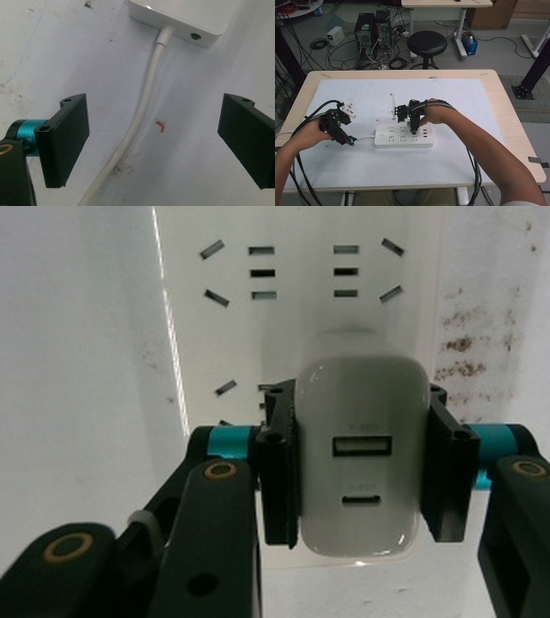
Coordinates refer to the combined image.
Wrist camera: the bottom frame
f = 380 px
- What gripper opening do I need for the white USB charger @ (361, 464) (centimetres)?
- 3.0cm
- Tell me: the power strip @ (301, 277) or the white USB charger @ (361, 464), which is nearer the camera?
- the white USB charger
